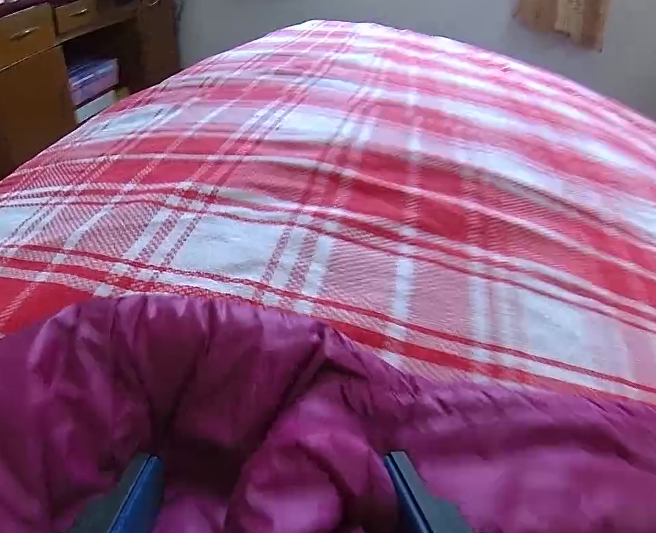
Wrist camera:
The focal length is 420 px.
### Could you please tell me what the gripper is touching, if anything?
The gripper's fingers appear to be touching a shiny purple-magenta fabric item.

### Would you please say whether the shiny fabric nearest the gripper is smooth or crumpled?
It is crumpled.

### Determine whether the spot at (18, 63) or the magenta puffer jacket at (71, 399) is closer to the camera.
magenta puffer jacket at (71, 399)

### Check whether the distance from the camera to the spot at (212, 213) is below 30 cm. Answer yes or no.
yes

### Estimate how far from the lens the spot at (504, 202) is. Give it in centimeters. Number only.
25.6

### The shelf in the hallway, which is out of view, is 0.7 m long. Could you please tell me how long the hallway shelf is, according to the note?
0.7 m

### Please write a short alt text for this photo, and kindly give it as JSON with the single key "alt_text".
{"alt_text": "A gripper at a shiny magenta fabric item on a bed with a red and white plaid cover"}

